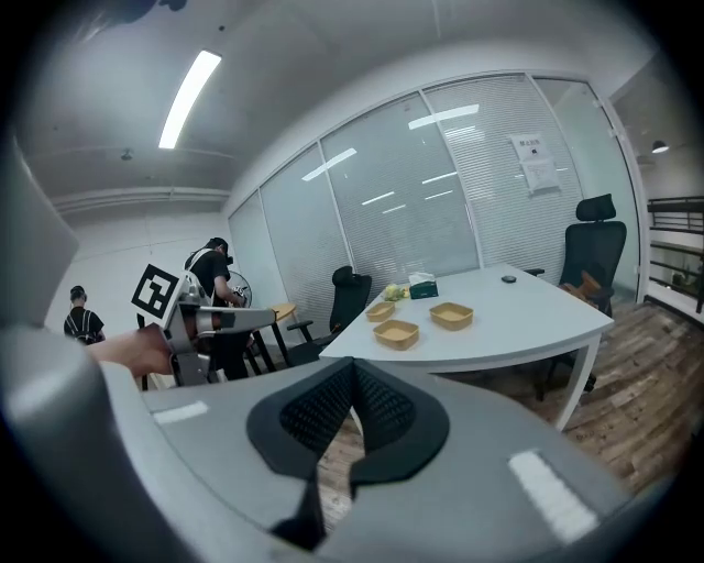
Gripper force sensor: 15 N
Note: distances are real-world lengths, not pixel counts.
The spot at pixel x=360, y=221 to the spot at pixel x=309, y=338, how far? 1.18 m
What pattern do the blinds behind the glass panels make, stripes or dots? Stripes
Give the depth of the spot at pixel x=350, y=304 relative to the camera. 1.41 m
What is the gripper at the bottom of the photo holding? Nothing
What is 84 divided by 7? It's 12
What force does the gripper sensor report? 15 N
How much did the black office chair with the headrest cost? The photo can't tell me what the chair cost.
